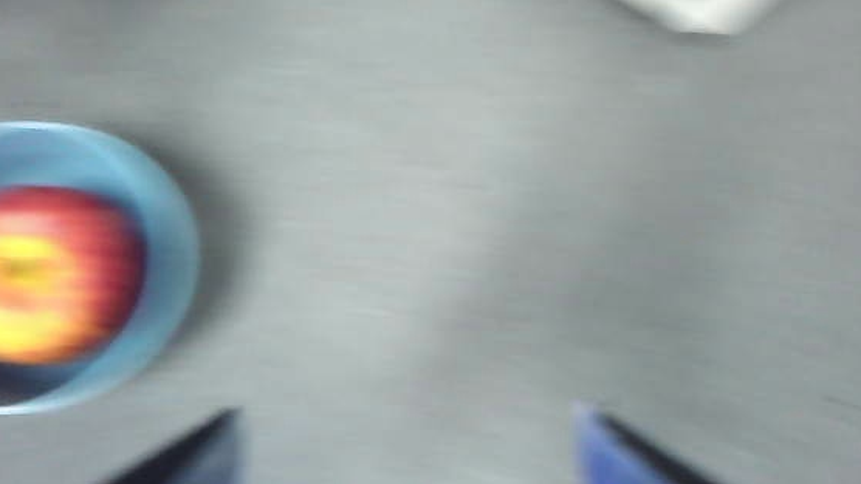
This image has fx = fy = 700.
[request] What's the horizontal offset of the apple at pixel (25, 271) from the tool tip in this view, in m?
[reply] 0.150m to the left
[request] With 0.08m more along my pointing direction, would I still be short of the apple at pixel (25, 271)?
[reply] Yes
